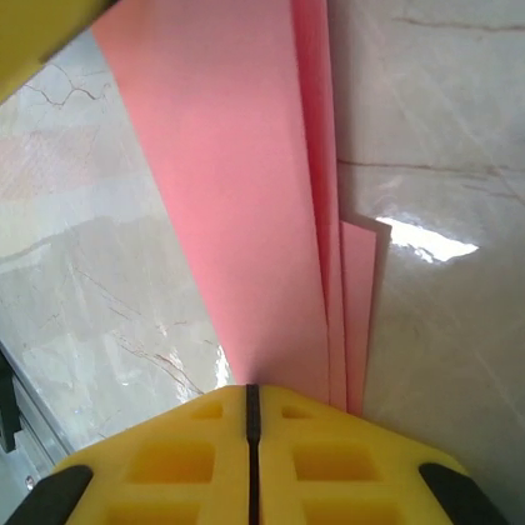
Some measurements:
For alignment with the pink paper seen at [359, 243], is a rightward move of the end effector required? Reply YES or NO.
YES.
